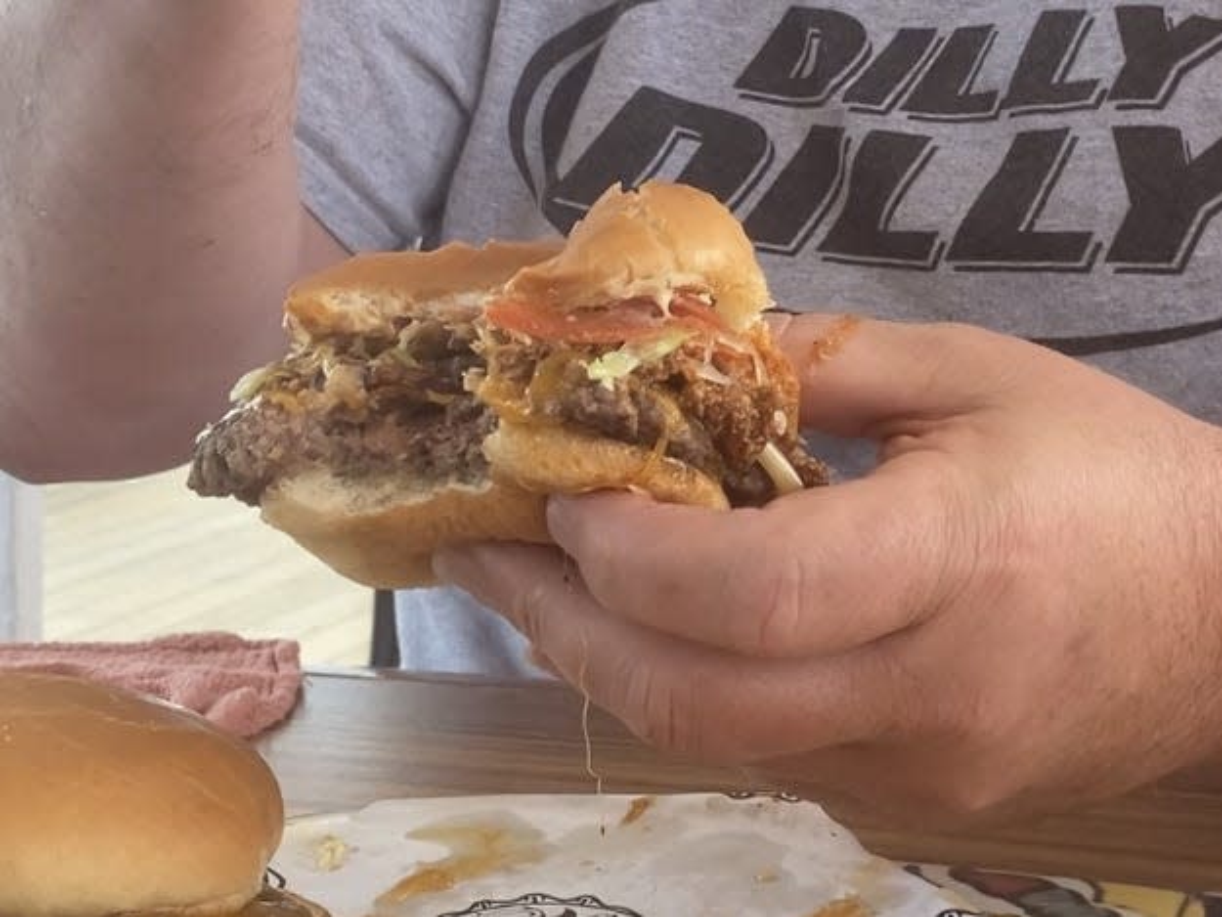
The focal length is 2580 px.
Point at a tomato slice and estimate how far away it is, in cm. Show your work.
Position in the image: (603, 319)
Edge pixels: (489, 321), (720, 319)
Span in the image = √((720 − 489)² + (321 − 319)²) = 231 px
Actual span ≈ 4.1 cm
Distance = focal length × actual span ÷ span in the image = 2580 × 4.1 ÷ 231 = 45.8 cm
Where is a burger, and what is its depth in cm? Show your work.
Position in the image: (517, 388)
Edge pixels: (194, 464), (769, 335)
Span in the image = √((769 − 194)² + (464 − 335)²) = 589 px
Actual span ≈ 10.6 cm
Distance = focal length × actual span ÷ span in the image = 2580 × 10.6 ÷ 589 = 46.4 cm
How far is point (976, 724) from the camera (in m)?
0.456
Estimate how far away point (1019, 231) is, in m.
0.627
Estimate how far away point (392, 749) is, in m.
0.585
